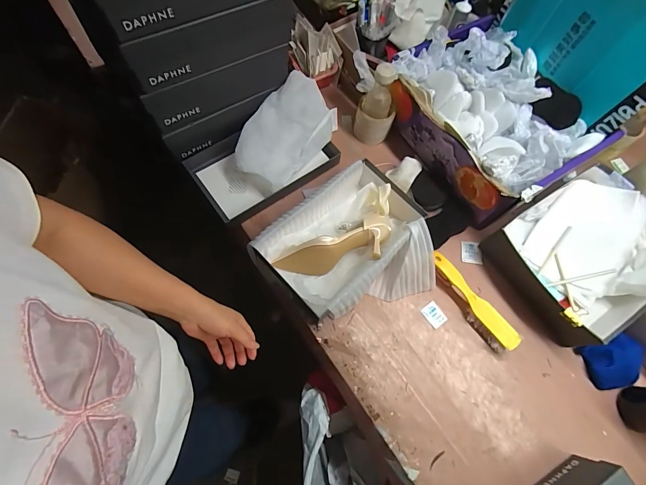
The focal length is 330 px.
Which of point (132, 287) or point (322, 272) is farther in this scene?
point (322, 272)

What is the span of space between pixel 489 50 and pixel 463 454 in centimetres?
78.4

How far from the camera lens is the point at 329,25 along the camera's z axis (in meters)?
0.781

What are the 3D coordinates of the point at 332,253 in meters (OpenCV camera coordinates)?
(0.019, 0.021, 0.617)

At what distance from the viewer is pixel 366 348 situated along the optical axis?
621 millimetres

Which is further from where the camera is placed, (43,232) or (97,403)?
(43,232)

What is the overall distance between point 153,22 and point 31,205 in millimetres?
341

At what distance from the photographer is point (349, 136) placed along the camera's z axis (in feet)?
2.641

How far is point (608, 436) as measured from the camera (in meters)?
0.594

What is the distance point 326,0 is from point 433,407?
980 mm

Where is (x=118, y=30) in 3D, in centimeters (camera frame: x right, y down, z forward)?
(-28.7, -29.7, 46.0)

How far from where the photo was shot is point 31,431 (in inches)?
8.74

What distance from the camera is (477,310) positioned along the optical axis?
2.101 feet

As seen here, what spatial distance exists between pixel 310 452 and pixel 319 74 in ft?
2.698

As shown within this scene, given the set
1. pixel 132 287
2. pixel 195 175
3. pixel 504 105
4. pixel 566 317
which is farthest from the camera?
pixel 195 175

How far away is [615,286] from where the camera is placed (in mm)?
632

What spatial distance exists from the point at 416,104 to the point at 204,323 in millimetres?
613

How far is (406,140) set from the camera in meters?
0.788

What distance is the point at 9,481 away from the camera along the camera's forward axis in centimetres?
20.1

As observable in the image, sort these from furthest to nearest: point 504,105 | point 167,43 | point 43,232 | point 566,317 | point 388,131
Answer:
point 388,131
point 504,105
point 566,317
point 167,43
point 43,232

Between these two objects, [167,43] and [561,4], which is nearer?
[167,43]

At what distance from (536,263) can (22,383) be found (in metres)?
0.810

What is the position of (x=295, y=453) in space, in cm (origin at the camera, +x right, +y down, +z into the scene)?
(-9.3, 71.1, 110.7)
